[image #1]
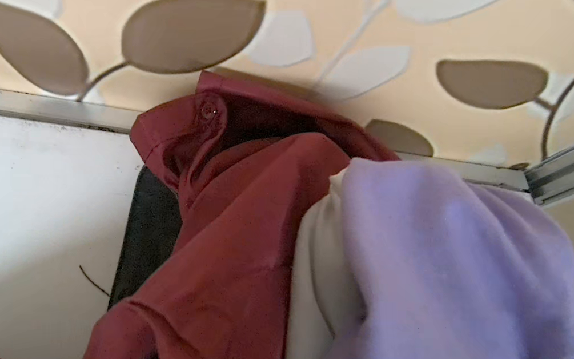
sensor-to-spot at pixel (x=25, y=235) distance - 239 mm
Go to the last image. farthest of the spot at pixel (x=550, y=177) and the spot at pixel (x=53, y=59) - The spot at pixel (x=550, y=177)
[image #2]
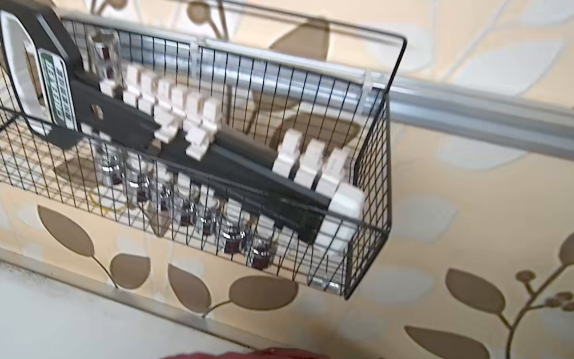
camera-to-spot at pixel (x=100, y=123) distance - 303 mm
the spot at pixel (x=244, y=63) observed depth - 391 mm
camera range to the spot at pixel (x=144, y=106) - 284 mm
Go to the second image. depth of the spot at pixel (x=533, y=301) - 516 mm
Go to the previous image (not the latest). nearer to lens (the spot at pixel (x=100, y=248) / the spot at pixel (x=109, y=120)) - The spot at pixel (x=100, y=248)
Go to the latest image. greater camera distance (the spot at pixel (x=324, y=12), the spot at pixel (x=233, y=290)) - The spot at pixel (x=233, y=290)
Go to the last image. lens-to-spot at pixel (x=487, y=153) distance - 423 mm
